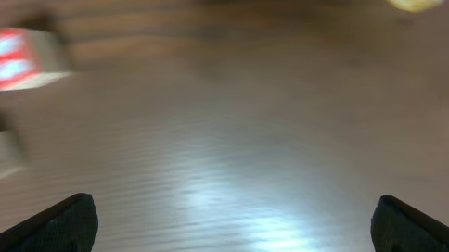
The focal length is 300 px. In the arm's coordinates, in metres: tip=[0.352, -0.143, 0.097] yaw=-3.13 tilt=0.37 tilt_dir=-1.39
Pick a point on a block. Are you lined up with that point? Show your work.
Block: at (19, 57)
Spot straight below the gripper: (240, 139)
Gap right in the picture ≈ -0.128 m
Gap up in the picture ≈ 0.051 m
Picture right, in the arm's axes = (cos(yaw), sin(yaw)) = (cos(-3.13), sin(-3.13)) = (-1.000, -0.012)
Picture up, in the arm's axes = (-sin(yaw), cos(yaw)) = (0.012, -1.000)
Move = gap right × picture right + gap up × picture up = -0.128 × (-1.000, -0.012) + 0.051 × (0.012, -1.000) = (0.129, -0.049) m
New position = tip + move = (0.352, -0.143) + (0.129, -0.049) = (0.481, -0.192) m
Length of the move = √(0.129² + (-0.049)²) = 0.138 m
Lined up (within 0.02 m)? 0.138 ≥ 0.02, so no
